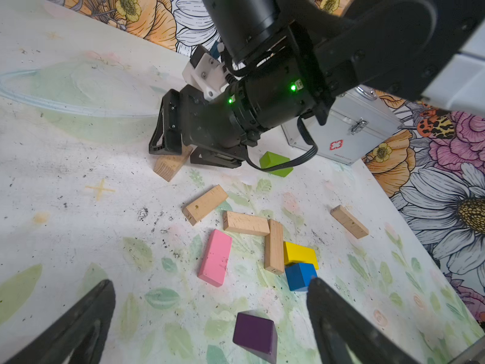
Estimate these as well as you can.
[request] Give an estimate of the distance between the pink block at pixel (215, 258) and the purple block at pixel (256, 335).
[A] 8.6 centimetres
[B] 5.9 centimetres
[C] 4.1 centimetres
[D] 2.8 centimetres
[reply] [A]
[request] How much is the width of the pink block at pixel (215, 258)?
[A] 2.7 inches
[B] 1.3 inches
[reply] [B]
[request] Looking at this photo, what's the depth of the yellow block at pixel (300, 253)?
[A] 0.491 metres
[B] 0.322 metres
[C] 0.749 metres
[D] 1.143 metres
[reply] [B]
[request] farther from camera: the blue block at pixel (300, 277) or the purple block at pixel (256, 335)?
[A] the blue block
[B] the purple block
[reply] [A]
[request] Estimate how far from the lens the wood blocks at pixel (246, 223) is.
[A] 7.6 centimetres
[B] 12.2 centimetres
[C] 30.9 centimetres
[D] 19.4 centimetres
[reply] [C]
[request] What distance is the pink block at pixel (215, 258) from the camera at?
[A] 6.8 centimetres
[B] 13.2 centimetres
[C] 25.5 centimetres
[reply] [C]
